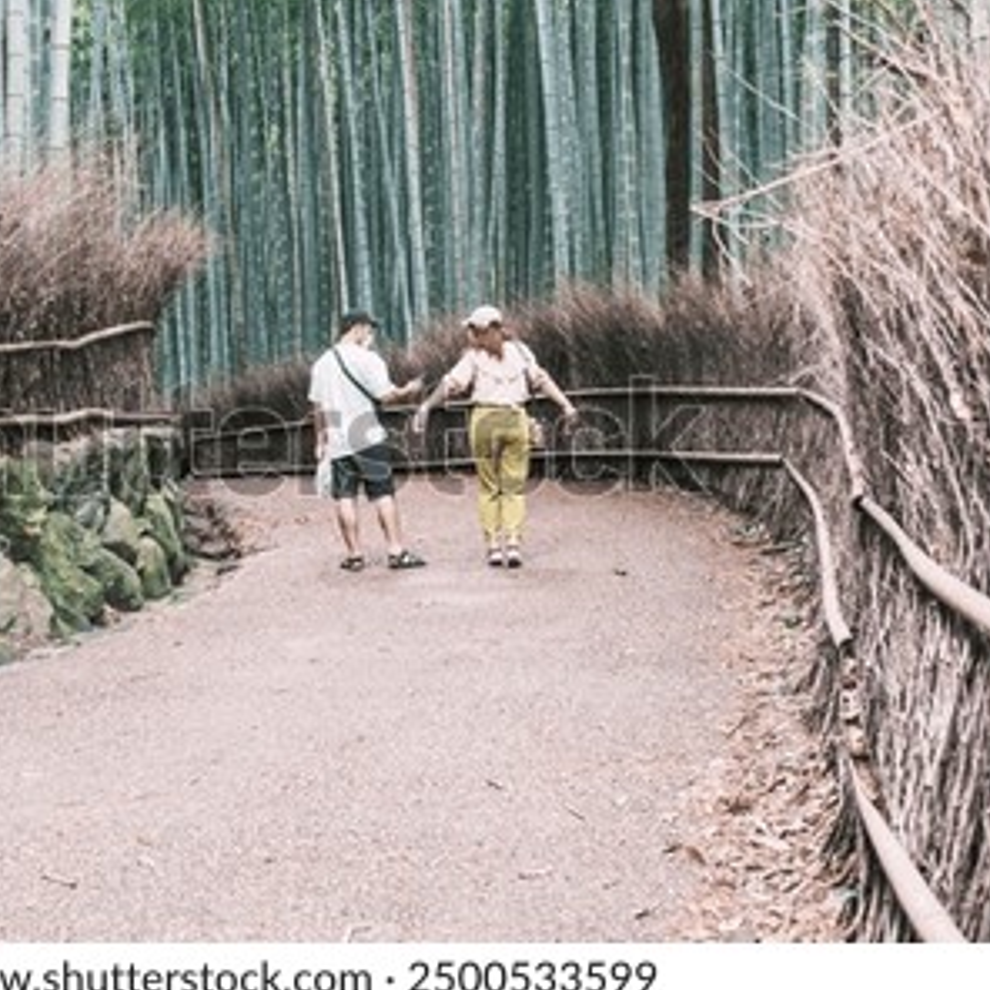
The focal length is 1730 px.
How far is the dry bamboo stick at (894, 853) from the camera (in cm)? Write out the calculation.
Edge pixels: (842, 765), (956, 943)
Actual size ~ 30.4 cm
Apparent size = sqrt((956 - 842)**2 + (943 - 765)**2) = 211 px
Distance = focal length * actual size / apparent size = 1730 * 30.4 / 211 = 249.3 cm
